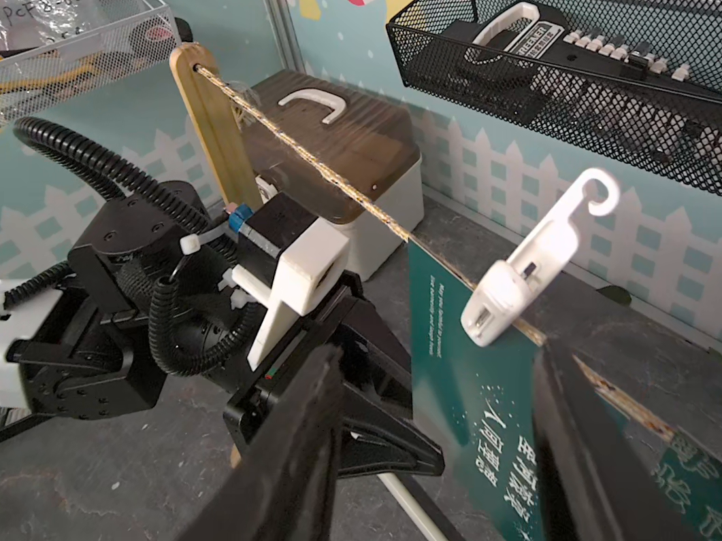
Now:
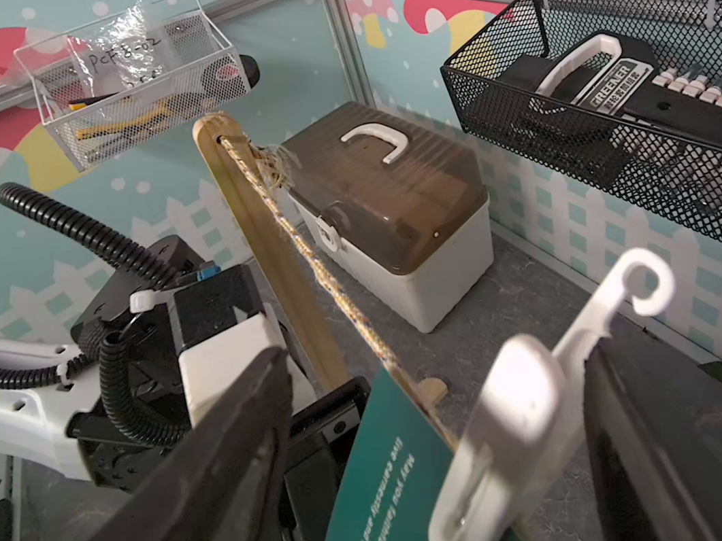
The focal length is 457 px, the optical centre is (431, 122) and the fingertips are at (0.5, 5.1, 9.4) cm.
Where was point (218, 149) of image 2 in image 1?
[196, 82]
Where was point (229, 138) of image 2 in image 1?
[208, 69]
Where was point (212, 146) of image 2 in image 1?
[190, 77]
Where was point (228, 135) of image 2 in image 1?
[206, 65]
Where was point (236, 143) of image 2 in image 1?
[208, 74]
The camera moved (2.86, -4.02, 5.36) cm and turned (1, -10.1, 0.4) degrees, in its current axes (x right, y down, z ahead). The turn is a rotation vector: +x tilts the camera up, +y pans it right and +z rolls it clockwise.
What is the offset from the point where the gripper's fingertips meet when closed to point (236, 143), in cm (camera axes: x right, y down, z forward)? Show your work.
Match in image 1: (208, 74)
Lens distortion: small
With the camera's turn undone = (208, 74) rotated by (-1, 10.1, -0.4) degrees = (301, 86)
Shift in x = 301 - 236 = 65 px
Pixels from centre = 301 - 431 = -130 px
Depth = (focal length × move right - pixels from centre × move ahead) / shift = (457 × 2.86 - (-130) × 5.36) / 65 = (1307.02 - (-696.8)) / 65 = 2003.82 / 65 = 30.8 cm
Right of the camera = (x - centre x) × depth / focal length = (236 - 431) × 30.8 / 457 = -13.1 cm
Down from the camera = (y - centre y) × depth / focal length = (143 - 122) × 30.8 / 457 = 1.4 cm
From the fingertips = (right, down, depth) - fingertips = (-13.1, 1.4, 30.8) - (0.5, 5.1, 9.4) = (-13.6, -3.7, 21.4) cm
Between the fingers? no
